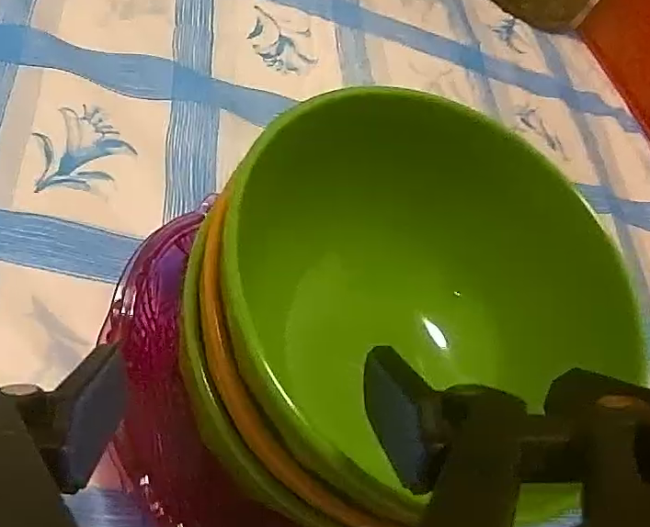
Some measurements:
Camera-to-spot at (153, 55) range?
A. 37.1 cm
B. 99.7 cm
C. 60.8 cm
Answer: A.
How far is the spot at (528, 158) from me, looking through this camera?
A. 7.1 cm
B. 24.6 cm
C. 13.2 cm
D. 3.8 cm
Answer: B.
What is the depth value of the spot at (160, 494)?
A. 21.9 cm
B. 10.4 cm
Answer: A.
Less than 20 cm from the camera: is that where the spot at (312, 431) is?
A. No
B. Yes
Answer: B.
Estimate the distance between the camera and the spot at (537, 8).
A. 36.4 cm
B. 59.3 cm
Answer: B.
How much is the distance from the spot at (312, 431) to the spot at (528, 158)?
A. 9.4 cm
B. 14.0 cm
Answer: B.
